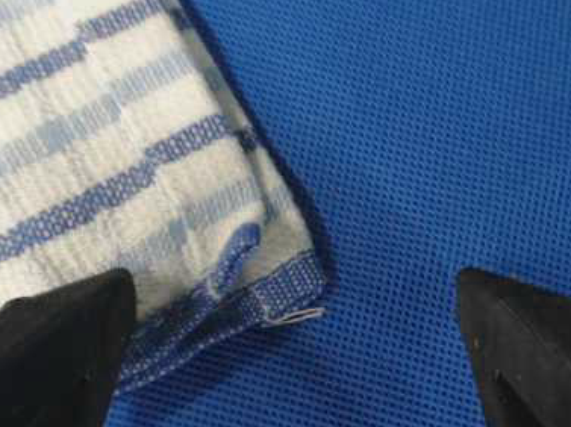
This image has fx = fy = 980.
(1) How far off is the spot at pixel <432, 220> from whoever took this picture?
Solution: ~7.2 inches
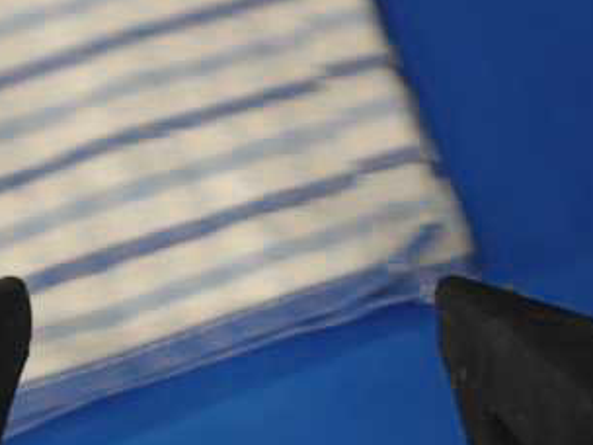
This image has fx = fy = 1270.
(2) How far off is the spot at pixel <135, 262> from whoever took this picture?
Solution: ~11.7 inches
